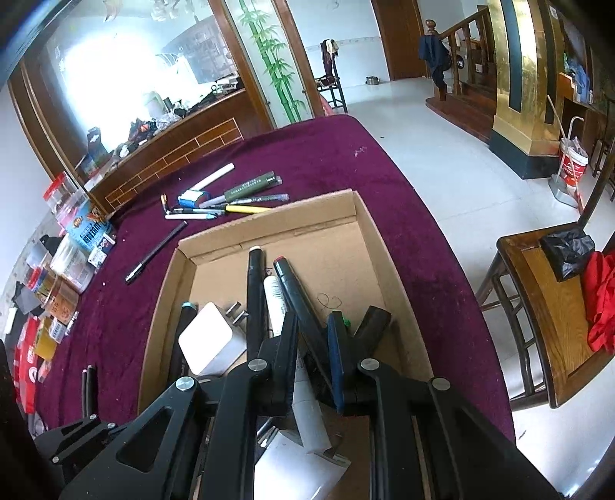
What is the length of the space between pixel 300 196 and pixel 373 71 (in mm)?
4685

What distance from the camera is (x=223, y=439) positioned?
0.045 m

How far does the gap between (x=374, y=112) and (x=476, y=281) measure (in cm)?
239.6

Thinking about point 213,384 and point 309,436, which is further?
point 309,436

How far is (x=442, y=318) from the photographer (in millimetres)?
151

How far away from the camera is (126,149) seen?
920 mm

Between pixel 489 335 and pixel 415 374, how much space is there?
71mm

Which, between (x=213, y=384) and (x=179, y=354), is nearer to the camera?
(x=213, y=384)

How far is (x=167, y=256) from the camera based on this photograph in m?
0.306

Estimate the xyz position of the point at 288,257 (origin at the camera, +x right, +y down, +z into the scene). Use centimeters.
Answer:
(-2.1, -0.2, 23.2)

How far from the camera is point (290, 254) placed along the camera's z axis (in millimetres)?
233

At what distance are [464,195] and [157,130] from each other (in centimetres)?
176.0

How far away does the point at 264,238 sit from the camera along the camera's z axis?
9.71 inches

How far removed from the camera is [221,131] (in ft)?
3.086

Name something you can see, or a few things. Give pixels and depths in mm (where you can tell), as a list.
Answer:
- box (269, 222): 233 mm
- black marker (300, 300): 174 mm
- white marker (276, 300): 180 mm
- wooden chair (549, 307)

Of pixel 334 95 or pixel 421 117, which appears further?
pixel 334 95

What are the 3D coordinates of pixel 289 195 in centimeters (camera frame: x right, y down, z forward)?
(-2.6, -8.4, 30.3)

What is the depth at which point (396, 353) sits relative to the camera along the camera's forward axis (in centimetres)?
14.8
